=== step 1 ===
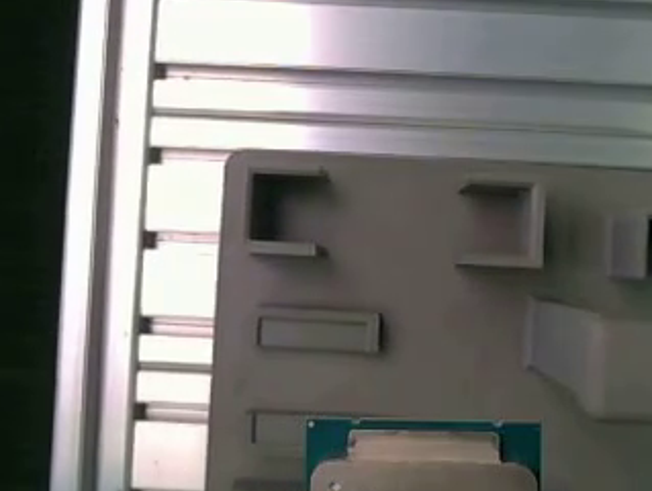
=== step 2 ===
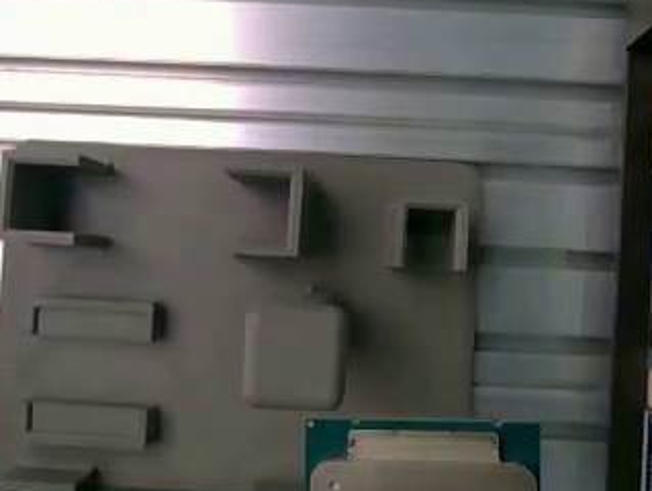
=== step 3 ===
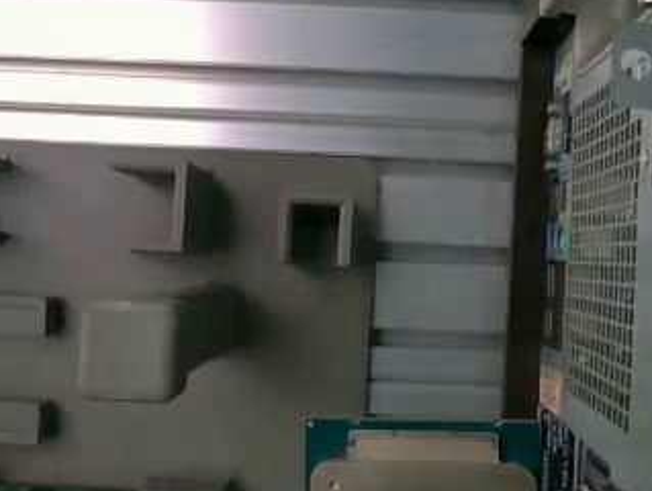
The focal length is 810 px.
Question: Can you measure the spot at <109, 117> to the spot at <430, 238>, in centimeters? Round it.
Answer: Estimated: 16 cm.

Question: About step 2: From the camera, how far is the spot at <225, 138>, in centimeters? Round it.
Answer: About 38 cm.

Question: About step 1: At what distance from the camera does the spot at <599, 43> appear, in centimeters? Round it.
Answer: 37 cm or so.

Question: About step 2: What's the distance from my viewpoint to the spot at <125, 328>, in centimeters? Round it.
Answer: It's roughly 37 cm from the lens.

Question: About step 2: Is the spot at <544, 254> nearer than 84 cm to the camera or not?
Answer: Yep.

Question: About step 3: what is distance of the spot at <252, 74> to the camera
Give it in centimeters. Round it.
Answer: Estimated at 38 cm.

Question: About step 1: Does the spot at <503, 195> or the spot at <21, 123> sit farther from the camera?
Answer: The more distant is the spot at <21, 123>.

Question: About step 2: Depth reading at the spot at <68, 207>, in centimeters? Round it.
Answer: About 38 cm from the camera.

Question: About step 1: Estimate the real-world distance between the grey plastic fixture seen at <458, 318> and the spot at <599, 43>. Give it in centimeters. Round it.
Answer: Somewhere around 15 cm.

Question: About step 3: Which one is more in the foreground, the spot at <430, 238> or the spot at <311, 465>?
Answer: The spot at <311, 465> is the nearer one.

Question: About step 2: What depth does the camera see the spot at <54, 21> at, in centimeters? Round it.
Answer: The depth is 39 cm.

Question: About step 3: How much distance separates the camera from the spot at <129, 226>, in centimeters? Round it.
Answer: The spot at <129, 226> sits about 38 cm away.

